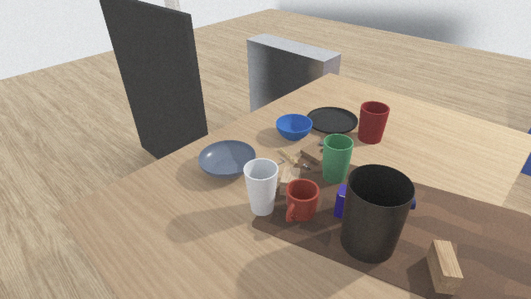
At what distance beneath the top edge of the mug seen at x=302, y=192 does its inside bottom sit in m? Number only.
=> 0.059
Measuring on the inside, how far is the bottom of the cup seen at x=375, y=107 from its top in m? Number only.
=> 0.095
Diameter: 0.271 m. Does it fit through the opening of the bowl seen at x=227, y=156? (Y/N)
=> N
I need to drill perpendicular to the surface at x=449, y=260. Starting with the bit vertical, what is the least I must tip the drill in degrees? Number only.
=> 0
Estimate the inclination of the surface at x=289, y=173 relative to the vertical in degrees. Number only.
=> 90
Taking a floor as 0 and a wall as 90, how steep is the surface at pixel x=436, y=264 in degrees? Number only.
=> 89
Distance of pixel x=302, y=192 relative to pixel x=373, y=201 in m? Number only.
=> 0.157
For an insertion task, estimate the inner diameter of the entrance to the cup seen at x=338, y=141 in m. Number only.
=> 0.064
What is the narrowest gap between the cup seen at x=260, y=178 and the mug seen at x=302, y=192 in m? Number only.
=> 0.021
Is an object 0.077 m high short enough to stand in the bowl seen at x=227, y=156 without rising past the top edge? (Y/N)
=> N
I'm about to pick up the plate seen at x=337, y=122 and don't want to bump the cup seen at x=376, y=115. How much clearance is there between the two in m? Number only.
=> 0.017
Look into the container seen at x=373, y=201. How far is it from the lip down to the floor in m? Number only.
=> 0.148
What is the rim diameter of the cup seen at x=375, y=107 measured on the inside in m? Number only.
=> 0.070
